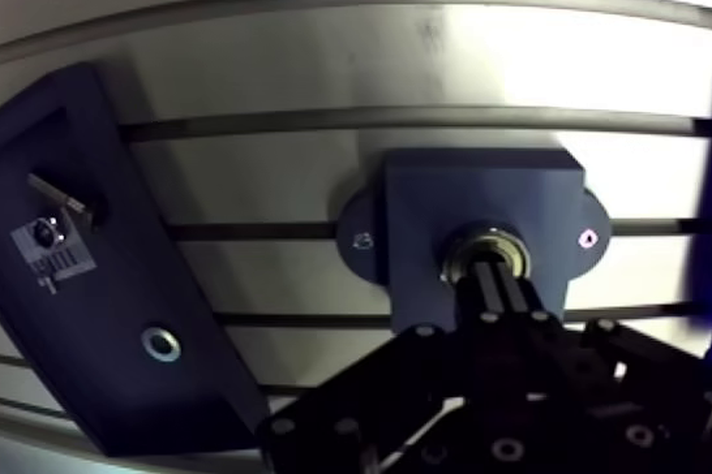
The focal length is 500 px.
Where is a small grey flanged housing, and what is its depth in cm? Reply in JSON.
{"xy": [427, 206], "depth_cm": 18.5}
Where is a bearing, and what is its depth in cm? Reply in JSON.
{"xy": [468, 245], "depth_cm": 18.4}
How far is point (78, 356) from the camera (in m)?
0.250
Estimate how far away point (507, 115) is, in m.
0.199
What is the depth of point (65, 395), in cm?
24.2
